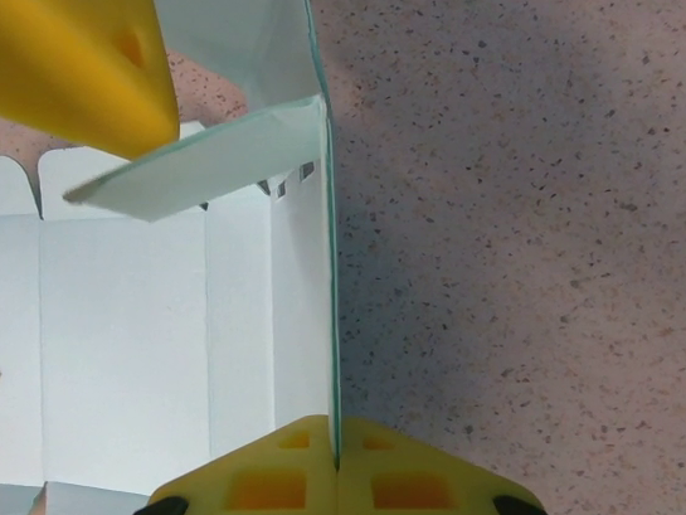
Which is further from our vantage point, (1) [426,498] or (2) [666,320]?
(2) [666,320]

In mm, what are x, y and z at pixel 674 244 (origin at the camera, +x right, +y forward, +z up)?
(153, 229, 6)

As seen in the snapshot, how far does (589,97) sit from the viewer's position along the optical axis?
0.799ft

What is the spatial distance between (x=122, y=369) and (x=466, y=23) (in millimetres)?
254

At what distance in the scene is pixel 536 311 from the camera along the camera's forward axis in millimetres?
233

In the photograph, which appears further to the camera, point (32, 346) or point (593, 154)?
point (32, 346)

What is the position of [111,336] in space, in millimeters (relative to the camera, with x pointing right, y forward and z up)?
(-121, 253, -41)

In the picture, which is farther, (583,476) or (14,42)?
(583,476)

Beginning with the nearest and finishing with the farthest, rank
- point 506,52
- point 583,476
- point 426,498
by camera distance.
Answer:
point 426,498 < point 583,476 < point 506,52

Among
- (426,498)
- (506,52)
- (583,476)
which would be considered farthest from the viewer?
(506,52)

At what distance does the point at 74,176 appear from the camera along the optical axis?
0.267m

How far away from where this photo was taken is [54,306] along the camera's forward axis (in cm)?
26.2

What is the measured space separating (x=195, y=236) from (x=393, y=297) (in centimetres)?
10.4

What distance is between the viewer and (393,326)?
24.2cm

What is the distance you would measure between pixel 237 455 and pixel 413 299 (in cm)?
17.5

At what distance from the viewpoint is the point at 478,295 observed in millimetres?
239

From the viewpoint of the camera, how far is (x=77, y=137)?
0.090 metres

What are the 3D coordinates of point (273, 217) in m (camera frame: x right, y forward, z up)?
(-0.033, 0.235, 0.019)

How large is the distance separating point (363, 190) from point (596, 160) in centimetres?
11.3

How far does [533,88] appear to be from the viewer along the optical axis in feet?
0.815

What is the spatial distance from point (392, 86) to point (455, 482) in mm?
227

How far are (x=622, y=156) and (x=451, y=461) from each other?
21.7cm

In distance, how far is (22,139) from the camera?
0.290 meters
